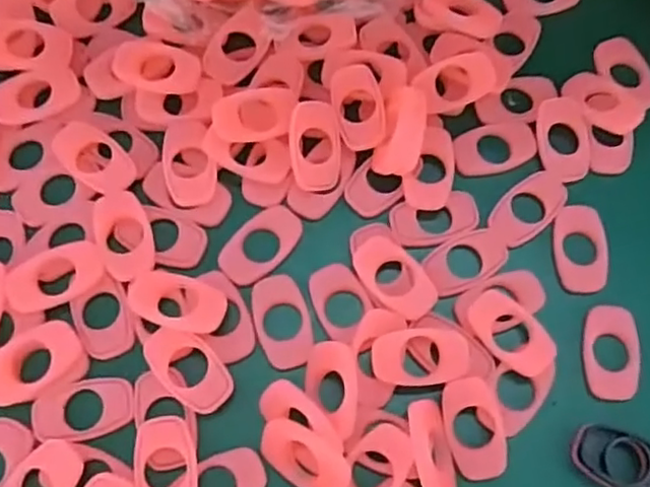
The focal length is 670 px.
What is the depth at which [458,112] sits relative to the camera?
25.9 centimetres

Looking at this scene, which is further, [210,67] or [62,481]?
[210,67]

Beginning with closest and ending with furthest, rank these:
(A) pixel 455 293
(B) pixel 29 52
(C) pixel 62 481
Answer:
(C) pixel 62 481, (A) pixel 455 293, (B) pixel 29 52

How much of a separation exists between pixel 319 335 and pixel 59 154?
11.5cm

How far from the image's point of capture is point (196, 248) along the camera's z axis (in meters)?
0.244

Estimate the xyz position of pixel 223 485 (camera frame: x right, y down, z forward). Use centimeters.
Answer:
(-3.2, 7.8, 21.8)

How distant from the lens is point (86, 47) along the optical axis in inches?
10.47

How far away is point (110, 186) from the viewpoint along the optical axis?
24.6 cm

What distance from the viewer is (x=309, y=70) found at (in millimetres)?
261

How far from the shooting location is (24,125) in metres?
0.257

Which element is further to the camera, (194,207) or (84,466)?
(194,207)

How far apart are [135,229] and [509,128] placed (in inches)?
5.69

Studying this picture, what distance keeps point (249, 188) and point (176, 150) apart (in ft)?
0.100

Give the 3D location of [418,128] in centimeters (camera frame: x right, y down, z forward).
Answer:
(3.4, -4.1, 24.0)

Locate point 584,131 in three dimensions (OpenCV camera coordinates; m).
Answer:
(0.099, -0.043, 0.254)

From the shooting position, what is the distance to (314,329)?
0.234 m

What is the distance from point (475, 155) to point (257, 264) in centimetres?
9.2

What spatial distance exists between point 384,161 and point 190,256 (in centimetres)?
7.7

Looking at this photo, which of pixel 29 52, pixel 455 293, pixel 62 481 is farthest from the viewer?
pixel 29 52

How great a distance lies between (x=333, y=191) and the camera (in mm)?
248

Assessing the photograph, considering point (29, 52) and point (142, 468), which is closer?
point (142, 468)

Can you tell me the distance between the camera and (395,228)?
0.244m

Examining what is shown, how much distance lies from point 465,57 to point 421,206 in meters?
0.060
